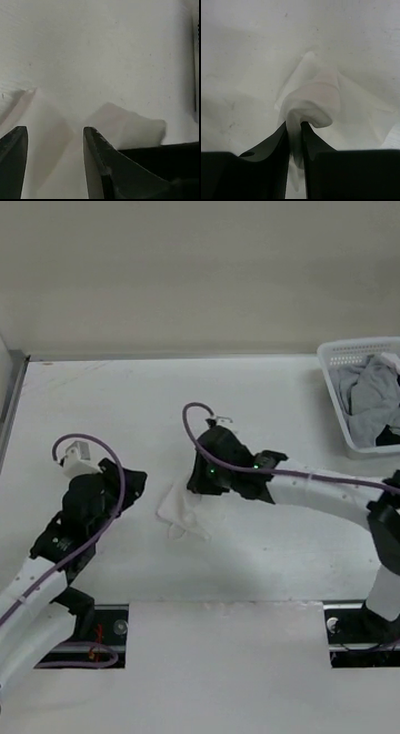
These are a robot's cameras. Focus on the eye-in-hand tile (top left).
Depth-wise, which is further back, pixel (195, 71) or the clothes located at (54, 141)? That would be pixel (195, 71).
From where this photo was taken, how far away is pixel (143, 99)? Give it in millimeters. Estimated at 488 millimeters.
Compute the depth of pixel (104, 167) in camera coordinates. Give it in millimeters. Depth: 90 millimeters.
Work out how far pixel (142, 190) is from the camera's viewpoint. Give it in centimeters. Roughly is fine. About 7 centimeters.
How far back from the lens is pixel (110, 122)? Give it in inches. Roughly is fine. I'd say 16 inches.
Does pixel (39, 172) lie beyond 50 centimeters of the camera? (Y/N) N
